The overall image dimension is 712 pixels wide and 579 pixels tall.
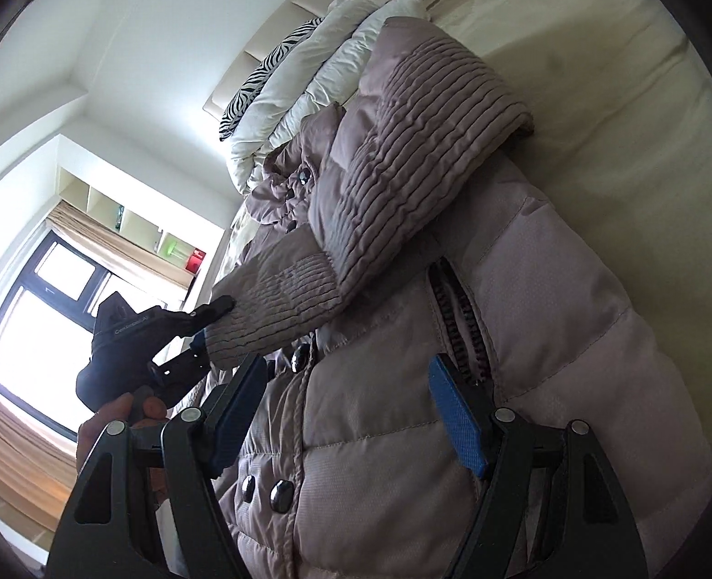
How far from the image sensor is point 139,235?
1.991 meters

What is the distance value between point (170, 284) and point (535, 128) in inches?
104.97

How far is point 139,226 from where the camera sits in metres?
1.959

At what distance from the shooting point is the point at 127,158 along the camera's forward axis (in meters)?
1.524

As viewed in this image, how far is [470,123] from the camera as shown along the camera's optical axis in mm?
129

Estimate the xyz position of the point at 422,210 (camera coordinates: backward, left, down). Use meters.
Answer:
(-0.150, -0.037, -0.044)

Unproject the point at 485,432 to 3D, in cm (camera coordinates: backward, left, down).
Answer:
(-6.5, -3.6, 4.0)

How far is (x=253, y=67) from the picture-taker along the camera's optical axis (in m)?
1.287

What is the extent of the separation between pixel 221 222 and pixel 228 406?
2.231 metres

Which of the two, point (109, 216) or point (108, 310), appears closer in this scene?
point (108, 310)

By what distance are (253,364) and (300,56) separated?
0.996 meters

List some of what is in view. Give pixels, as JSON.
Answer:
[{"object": "bed", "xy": [629, 127]}]

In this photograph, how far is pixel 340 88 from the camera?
29.85 inches

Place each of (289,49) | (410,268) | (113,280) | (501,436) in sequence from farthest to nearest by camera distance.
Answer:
(113,280)
(289,49)
(410,268)
(501,436)

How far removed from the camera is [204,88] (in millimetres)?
1421

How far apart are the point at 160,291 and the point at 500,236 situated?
275.6cm

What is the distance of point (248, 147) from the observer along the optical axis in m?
0.930
